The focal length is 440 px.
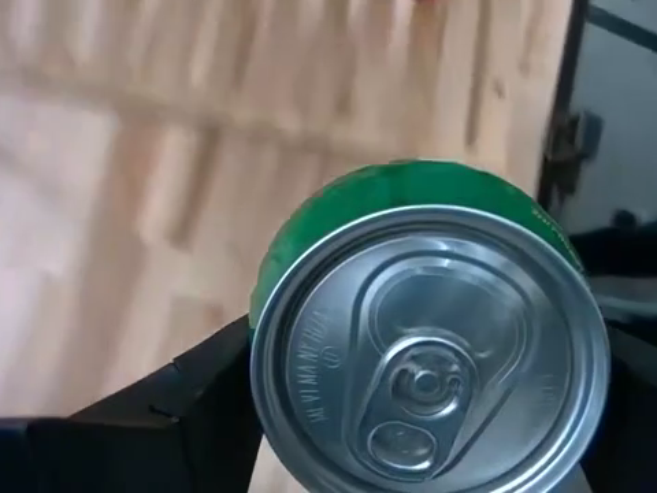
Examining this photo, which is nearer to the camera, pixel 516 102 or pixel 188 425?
pixel 188 425

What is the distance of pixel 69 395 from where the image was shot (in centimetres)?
36.8

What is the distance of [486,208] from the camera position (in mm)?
72

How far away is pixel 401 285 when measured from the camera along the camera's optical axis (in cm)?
7.5

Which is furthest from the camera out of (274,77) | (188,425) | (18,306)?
(274,77)

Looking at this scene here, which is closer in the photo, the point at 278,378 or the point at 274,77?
the point at 278,378

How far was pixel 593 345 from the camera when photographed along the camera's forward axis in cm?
7.1

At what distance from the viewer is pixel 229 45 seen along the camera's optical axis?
414 millimetres

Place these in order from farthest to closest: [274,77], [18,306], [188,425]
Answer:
[274,77] → [18,306] → [188,425]

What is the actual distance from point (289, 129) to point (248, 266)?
132mm

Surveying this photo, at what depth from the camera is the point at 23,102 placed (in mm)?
382

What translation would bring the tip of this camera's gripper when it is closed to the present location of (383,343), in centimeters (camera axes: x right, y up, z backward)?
(-1.1, 0.3, 3.1)

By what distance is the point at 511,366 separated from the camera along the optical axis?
7.5 cm

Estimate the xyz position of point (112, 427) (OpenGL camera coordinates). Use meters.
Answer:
(-0.023, -0.020, -0.050)

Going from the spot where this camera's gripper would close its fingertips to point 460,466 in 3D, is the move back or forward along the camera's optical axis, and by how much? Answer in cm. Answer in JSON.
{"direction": "back", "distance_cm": 3.0}

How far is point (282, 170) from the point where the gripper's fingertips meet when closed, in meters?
0.325

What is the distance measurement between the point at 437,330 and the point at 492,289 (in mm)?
12

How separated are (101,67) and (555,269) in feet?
1.397

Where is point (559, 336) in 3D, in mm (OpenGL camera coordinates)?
(40, -15, -72)

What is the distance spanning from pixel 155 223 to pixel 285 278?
344mm

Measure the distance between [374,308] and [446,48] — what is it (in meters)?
0.449

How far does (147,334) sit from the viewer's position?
38.2cm

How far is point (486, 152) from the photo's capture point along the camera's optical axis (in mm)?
451

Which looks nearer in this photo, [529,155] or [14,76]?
[14,76]

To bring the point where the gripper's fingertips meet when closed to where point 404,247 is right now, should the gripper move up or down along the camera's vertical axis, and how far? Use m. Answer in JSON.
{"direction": "up", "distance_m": 0.020}

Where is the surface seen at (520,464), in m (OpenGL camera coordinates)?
(0.035, -0.039, -0.076)
